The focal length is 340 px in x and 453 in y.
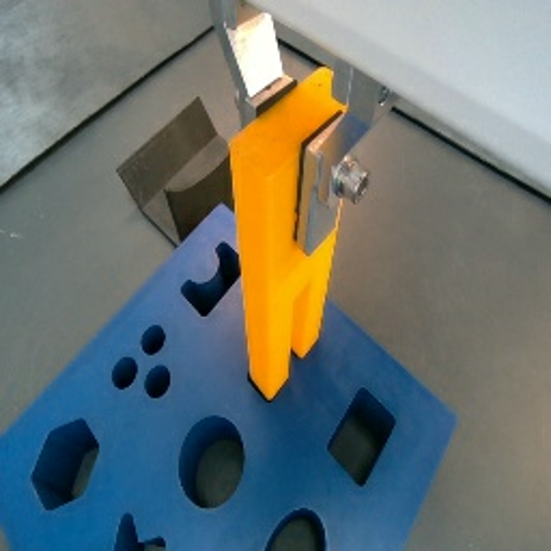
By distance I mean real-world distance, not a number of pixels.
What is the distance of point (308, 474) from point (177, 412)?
0.305ft

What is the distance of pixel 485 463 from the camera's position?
25.5 centimetres

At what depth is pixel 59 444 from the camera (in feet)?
0.774

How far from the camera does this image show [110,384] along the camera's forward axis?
0.241 m

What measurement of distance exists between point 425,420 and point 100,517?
212 mm

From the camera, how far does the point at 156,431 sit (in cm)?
22.6

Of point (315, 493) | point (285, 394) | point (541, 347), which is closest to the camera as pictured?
point (315, 493)

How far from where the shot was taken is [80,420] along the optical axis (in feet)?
0.764

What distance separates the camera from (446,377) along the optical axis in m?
0.285

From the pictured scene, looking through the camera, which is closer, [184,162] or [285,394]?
[285,394]

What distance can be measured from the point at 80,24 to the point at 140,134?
4.92 inches

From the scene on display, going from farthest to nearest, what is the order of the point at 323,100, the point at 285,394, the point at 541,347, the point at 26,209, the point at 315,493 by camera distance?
the point at 26,209 > the point at 541,347 > the point at 285,394 > the point at 315,493 > the point at 323,100

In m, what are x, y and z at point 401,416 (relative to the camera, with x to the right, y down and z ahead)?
(0.088, 0.069, 0.224)

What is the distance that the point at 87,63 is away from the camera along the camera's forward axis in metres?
0.432

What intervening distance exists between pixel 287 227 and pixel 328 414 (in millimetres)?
129

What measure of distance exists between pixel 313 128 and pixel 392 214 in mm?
268

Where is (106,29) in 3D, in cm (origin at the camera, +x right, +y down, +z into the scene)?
(-21.3, -24.5, 43.8)

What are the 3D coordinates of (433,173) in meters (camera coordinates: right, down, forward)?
(0.189, -0.090, 0.384)

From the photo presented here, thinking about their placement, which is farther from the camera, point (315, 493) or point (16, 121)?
point (16, 121)

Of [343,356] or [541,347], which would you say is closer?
[343,356]

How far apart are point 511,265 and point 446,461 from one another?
17.0 centimetres

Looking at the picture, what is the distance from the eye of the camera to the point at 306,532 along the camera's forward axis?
0.771 ft

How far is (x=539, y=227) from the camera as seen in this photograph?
34.7 cm
